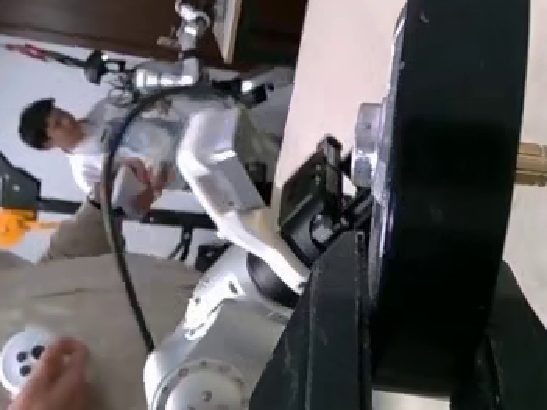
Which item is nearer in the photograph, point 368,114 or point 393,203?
point 393,203

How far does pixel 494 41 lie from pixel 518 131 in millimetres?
11

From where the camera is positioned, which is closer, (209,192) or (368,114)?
(368,114)

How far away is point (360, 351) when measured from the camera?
70 millimetres

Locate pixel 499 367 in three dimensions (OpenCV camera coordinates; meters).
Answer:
(0.025, 0.018, 0.068)

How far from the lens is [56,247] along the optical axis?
39.54 inches

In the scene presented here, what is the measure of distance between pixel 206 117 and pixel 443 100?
22.3 centimetres

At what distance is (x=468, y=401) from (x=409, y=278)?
1.7 centimetres

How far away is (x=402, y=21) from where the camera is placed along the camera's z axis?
0.07m

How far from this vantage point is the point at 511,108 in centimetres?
6.5

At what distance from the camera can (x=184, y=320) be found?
331 millimetres

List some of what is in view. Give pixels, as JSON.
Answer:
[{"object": "person", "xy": [91, 158]}]

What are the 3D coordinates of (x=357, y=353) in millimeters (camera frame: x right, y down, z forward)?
(9, 16, 69)

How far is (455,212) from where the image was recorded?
0.07 metres

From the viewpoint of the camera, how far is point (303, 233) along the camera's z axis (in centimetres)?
27.3

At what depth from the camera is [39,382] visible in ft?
2.30

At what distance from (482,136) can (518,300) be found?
0.085ft

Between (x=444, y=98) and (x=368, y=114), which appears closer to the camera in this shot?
(x=444, y=98)
